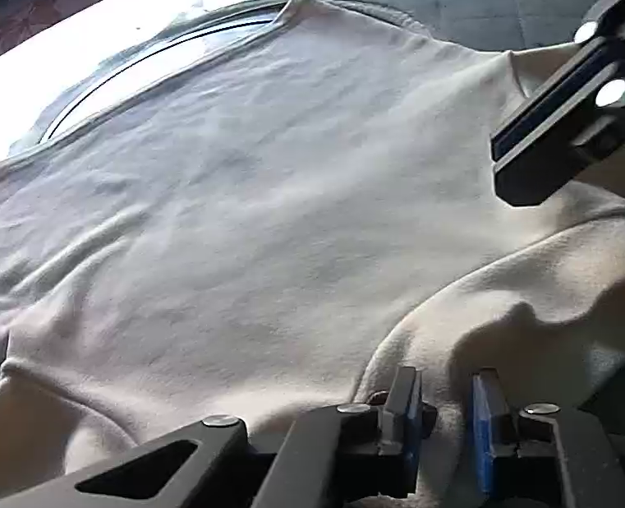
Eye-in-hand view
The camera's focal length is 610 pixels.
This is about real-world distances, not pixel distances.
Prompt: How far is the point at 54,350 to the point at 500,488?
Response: 18.2 cm

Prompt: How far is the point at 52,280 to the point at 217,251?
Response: 8.7 cm

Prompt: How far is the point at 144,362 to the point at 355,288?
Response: 8.1 cm

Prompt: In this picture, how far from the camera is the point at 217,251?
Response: 25.1 cm

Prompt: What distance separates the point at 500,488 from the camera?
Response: 9.9 cm

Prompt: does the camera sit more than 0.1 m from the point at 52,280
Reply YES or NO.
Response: YES

